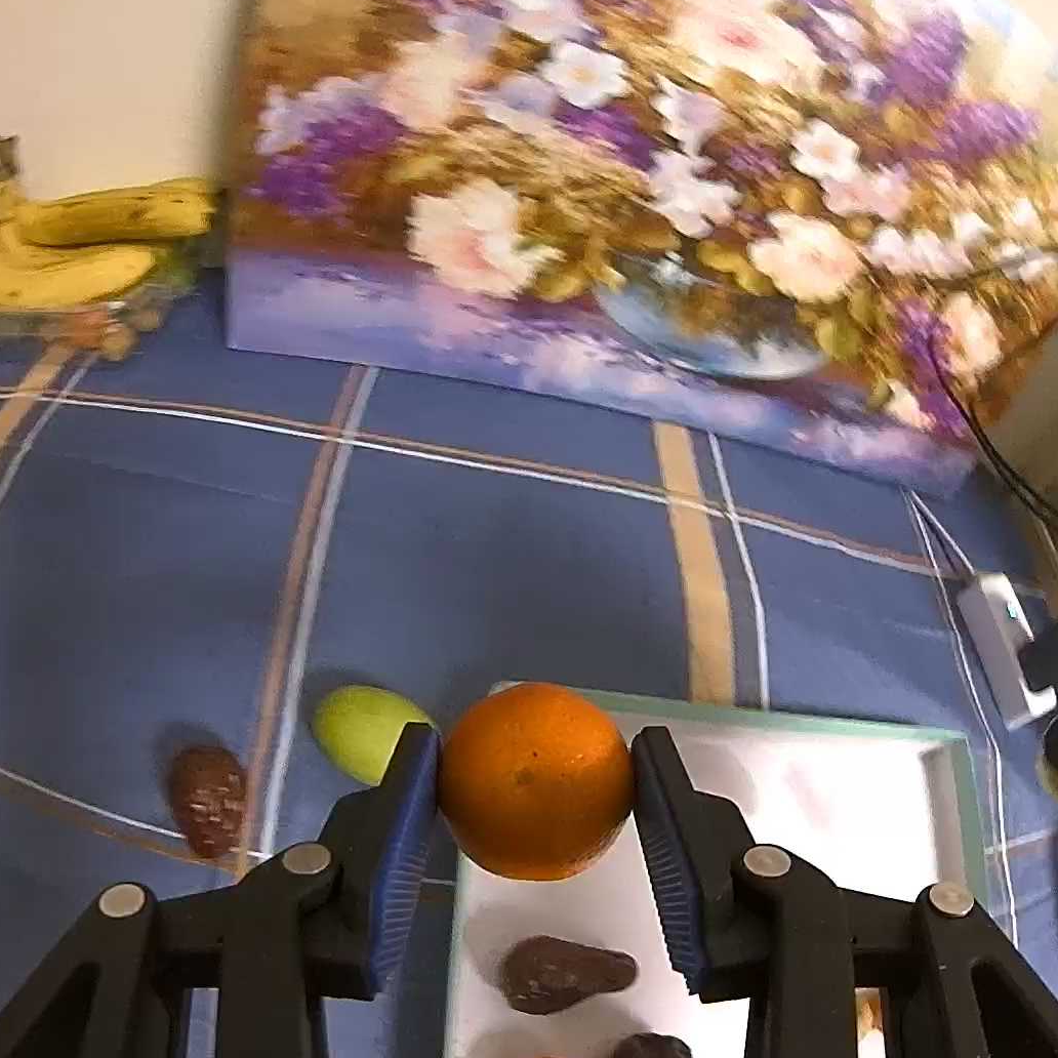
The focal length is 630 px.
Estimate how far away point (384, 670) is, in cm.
27.3
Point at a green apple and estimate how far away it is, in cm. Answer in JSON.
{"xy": [355, 720], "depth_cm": 23.1}
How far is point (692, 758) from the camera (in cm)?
28.7
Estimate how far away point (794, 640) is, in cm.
33.7
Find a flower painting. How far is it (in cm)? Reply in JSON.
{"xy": [674, 136], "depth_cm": 27.8}
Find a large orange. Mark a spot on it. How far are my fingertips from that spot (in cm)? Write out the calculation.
Where the fingertips would meet: pixel (525, 736), depth ≈ 13.1 cm
Large orange: pixel (537, 766), depth ≈ 10.4 cm
Forward = object depth − fingertip depth = 10.4 − 13.1 = -2.7 cm
Right of the fingertips ≈ 0.2 cm
Down from the fingertips ≈ -0.2 cm
Straight-line distance = √(forward² + right² + down²) = √((-2.7)² + 0.2² + (-0.2)²) = 2.7 cm
